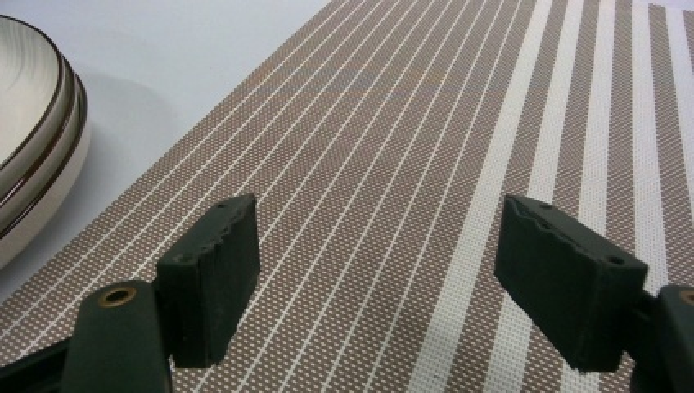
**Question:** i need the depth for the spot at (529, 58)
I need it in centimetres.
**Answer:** 23.4 cm

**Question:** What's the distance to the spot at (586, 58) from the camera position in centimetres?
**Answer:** 23.4 cm

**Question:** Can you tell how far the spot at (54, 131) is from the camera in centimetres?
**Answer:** 13.7 cm

